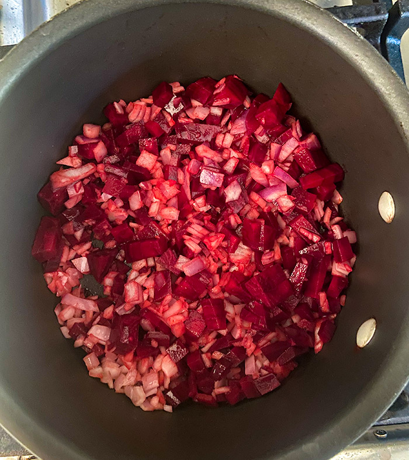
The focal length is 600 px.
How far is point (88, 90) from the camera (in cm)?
31.4
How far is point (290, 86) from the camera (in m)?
0.316
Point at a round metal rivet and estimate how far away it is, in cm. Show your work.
Location: (387, 207)
Edges: (385, 192), (388, 223)
Size in the image = sqrt((388 - 385)^2 + (223 - 192)^2) = 31 px
Actual size: about 1.5 cm
Depth = focal length * actual size / size in the image = 600 * 1.5 / 31 = 29.0 cm
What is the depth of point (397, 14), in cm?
29.4
